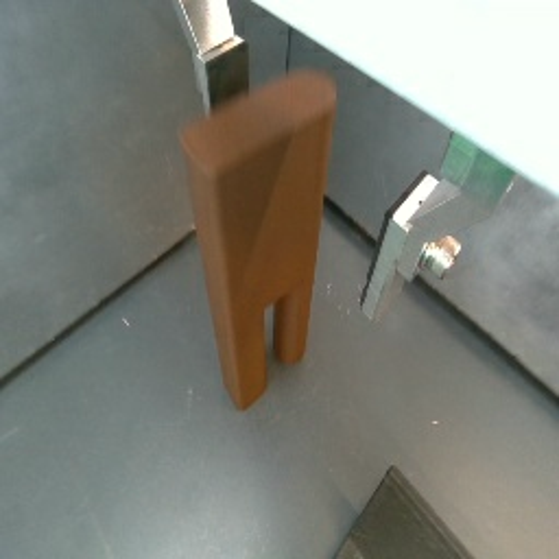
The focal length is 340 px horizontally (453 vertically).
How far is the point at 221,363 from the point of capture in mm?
210

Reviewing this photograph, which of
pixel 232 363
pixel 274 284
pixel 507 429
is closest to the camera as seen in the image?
pixel 274 284

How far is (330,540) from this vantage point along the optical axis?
0.194 metres

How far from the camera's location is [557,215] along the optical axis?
0.227m

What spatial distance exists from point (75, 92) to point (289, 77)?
0.191m

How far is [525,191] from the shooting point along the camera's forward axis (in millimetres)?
237

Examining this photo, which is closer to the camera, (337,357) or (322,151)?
(322,151)

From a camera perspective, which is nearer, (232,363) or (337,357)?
(232,363)

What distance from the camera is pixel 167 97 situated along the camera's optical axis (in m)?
0.281

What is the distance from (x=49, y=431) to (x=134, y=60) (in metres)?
0.213

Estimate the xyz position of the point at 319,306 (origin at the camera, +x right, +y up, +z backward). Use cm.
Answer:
(3.7, -1.5, -26.9)

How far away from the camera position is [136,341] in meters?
0.254

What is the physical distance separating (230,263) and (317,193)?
45 mm

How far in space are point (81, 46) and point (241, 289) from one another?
0.207 meters

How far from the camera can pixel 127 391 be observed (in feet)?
0.773

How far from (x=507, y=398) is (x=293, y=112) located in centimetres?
21.6

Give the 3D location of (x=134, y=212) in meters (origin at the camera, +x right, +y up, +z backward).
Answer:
(-0.110, 0.041, -0.272)

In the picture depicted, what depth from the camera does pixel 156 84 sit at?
27.6 cm

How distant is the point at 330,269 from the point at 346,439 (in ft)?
0.351

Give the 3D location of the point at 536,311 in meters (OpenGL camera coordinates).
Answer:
(0.179, -0.015, -0.231)

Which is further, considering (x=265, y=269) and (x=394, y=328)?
(x=394, y=328)

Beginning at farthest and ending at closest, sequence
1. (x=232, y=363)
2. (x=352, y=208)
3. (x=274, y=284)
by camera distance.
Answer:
(x=352, y=208), (x=232, y=363), (x=274, y=284)

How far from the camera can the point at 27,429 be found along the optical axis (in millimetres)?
223
